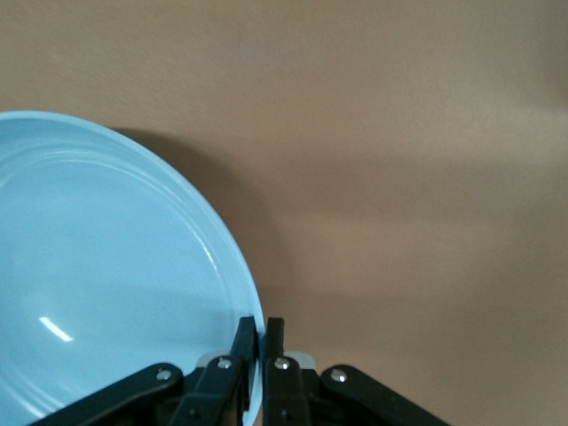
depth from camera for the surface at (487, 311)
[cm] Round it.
It's about 19 centimetres away.
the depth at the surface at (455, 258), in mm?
The camera is 186 millimetres from the surface at (455, 258).
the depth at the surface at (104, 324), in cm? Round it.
Roughly 19 centimetres.
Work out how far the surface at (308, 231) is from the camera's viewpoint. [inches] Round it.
Looks like 7 inches.
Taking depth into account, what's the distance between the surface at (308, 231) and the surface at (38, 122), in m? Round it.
That's roughly 0.13 metres.
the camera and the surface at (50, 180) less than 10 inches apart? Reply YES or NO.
YES
